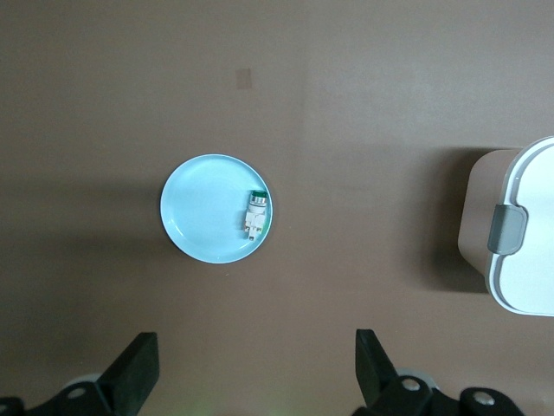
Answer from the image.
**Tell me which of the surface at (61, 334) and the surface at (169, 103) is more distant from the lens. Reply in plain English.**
Of the surface at (61, 334) and the surface at (169, 103), the one sitting further away is the surface at (61, 334).

